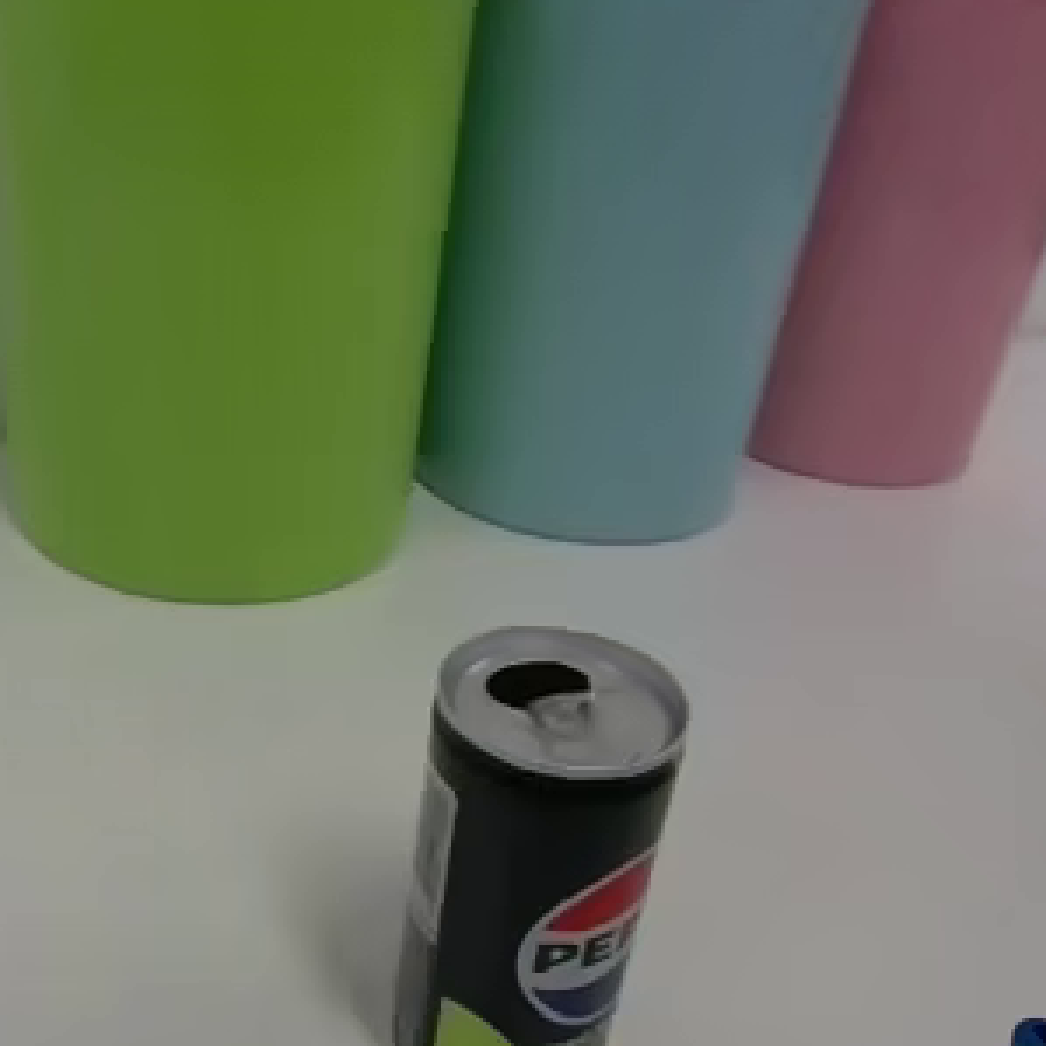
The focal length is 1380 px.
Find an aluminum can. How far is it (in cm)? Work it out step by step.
Location: (550, 872)
Edge pixels: (410, 861), (646, 892)
Size in pixels = sqrt((646 - 410)^2 + (892 - 861)^2) = 238 px
Real size: about 5.0 cm
Depth = focal length * real size / size in pixels = 1380 * 5.0 / 238 = 29.0 cm
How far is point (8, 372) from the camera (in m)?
0.479
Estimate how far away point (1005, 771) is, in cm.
46.7
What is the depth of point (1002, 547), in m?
0.625
